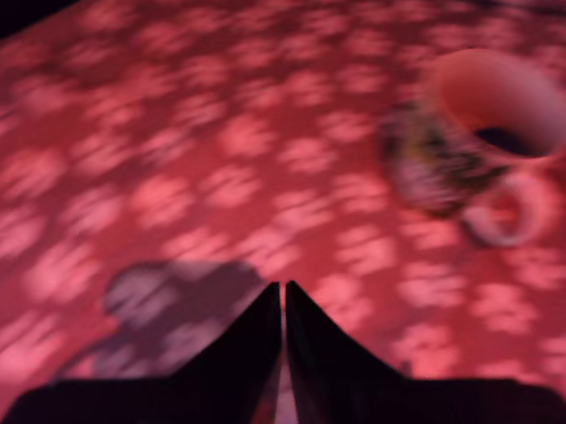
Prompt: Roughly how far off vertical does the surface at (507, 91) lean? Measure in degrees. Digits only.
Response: 8

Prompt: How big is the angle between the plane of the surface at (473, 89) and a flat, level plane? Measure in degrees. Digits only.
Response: 82

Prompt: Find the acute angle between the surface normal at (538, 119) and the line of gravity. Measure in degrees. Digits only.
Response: 83

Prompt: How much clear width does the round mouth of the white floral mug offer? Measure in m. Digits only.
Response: 0.075

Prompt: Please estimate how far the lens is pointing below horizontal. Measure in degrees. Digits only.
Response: 61

